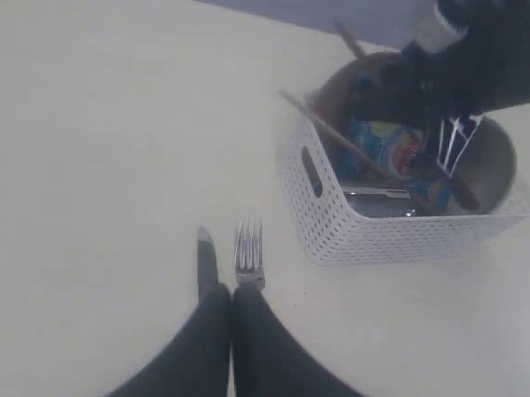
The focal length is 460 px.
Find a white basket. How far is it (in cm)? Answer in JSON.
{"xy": [337, 235], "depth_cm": 36.9}
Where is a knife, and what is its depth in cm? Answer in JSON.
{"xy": [206, 255], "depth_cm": 39.6}
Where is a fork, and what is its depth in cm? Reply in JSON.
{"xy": [248, 263], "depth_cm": 40.5}
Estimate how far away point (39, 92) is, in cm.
44.4
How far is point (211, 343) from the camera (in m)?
0.083
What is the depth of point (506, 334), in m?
0.459
